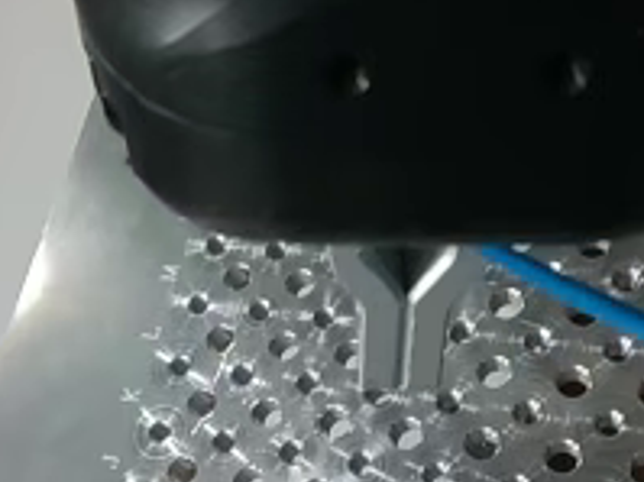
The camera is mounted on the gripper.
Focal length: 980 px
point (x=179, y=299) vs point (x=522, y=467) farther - Point (x=179, y=299).
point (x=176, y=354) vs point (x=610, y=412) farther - Point (x=176, y=354).
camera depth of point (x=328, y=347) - 10.8 inches.
